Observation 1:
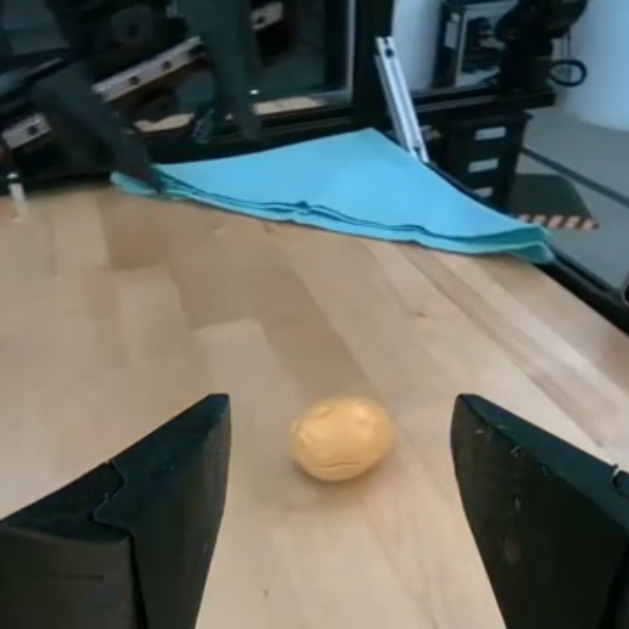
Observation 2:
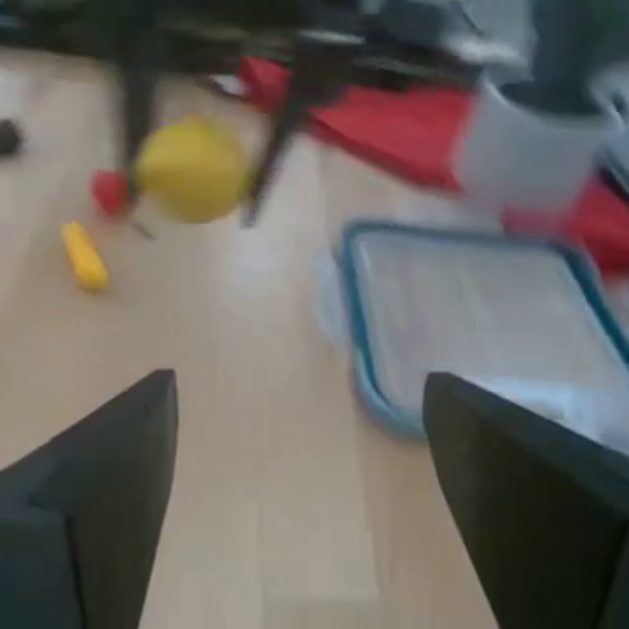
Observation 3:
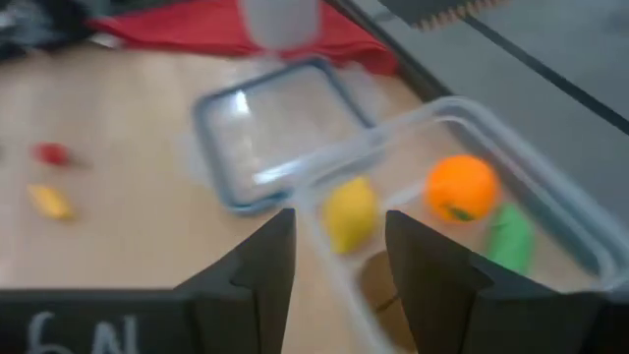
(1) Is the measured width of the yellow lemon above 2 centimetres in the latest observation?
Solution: Yes.
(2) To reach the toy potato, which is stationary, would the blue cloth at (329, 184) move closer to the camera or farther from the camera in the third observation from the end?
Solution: Closer.
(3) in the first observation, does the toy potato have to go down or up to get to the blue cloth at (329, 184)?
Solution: Up.
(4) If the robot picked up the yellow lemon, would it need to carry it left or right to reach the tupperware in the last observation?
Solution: Right.
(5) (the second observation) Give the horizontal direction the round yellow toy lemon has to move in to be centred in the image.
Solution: Right.
